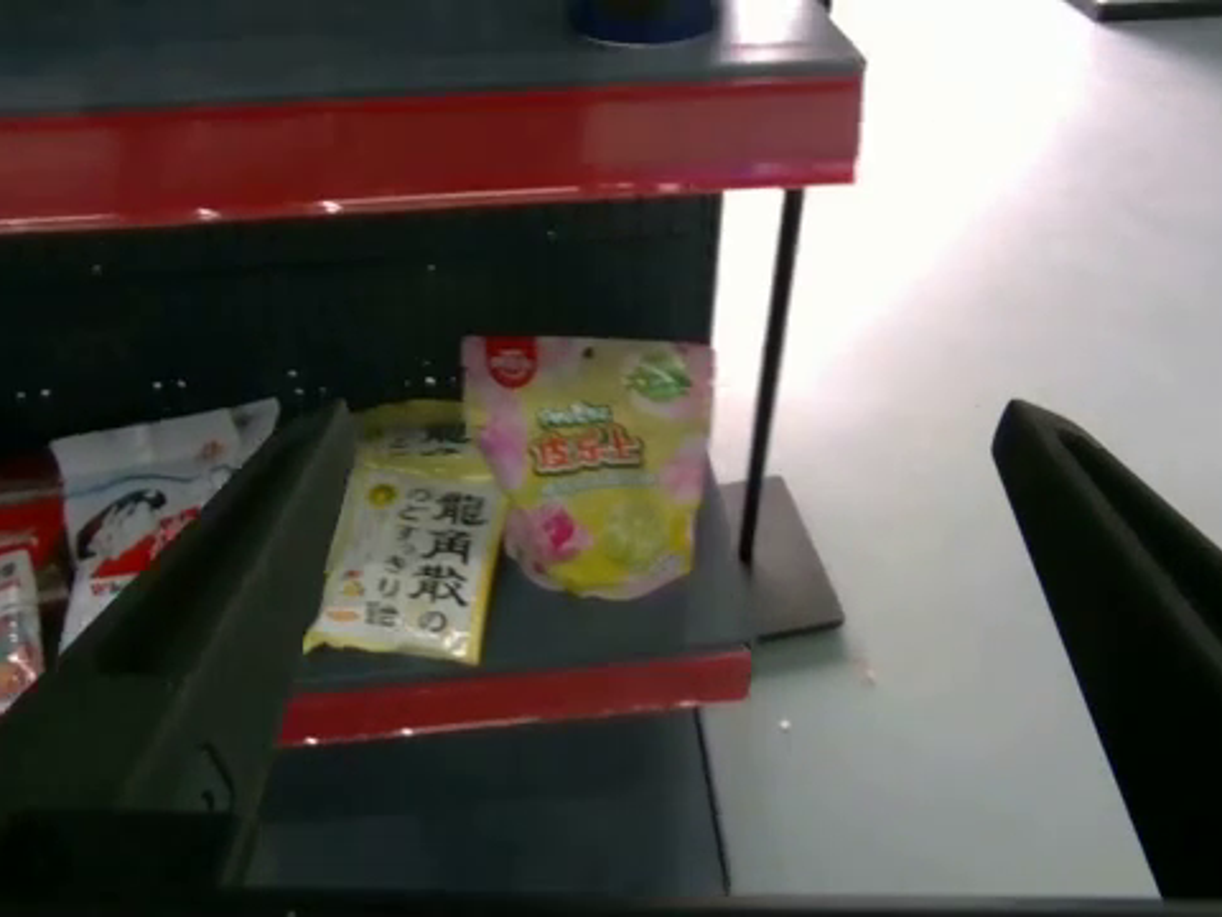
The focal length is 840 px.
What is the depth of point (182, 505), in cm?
66.4
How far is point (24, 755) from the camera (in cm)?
6.8
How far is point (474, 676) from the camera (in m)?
0.610
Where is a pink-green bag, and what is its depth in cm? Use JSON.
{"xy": [589, 459], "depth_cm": 58.6}
